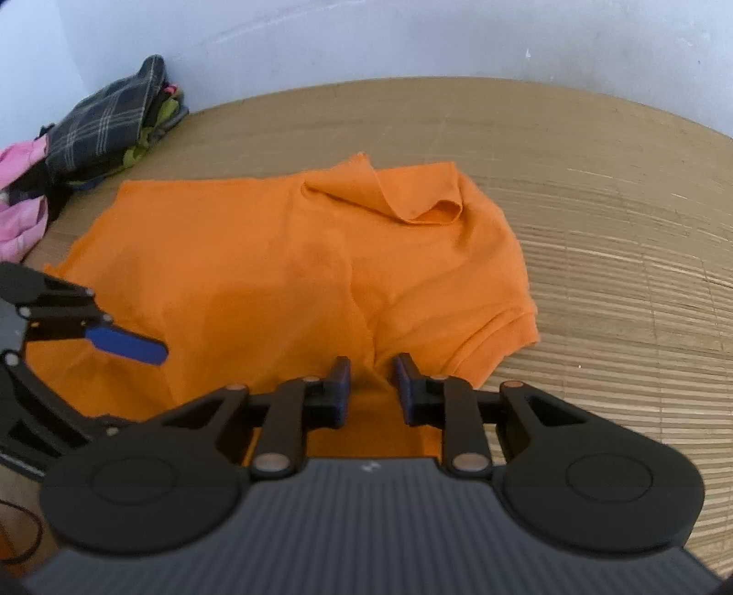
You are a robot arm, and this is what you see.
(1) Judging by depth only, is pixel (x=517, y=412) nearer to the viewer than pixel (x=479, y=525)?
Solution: No
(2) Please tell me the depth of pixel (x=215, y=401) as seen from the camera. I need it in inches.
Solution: 3
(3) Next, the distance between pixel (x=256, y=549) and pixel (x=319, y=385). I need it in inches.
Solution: 3
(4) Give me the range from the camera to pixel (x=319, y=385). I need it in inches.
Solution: 4
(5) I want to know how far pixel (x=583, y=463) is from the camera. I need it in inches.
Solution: 2
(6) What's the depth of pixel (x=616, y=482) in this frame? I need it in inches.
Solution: 2
